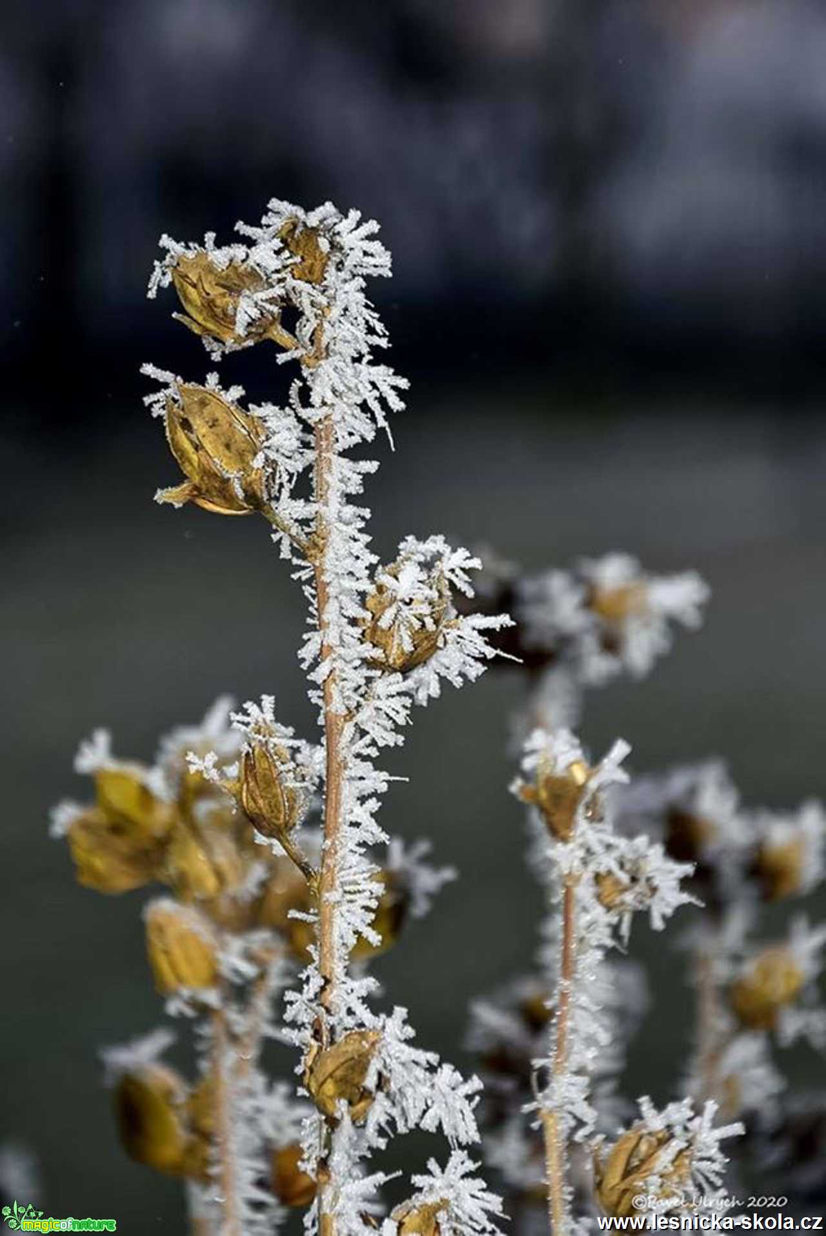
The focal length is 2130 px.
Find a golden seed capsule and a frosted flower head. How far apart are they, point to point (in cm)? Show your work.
Golden seed capsule: pixel (214, 453), depth ~ 22.0 cm
Frosted flower head: pixel (662, 1157), depth ~ 23.8 cm
Offset across the image ~ 9.1 cm
Depth offset = 23.8 - 22.0 = 1.8 cm
Total distance = sqrt(offset across the image**2 + depth offset**2) = sqrt(9.1**2 + 1.8**2) = 9.3 cm
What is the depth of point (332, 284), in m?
0.223
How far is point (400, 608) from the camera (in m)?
0.220
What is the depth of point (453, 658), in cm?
22.3
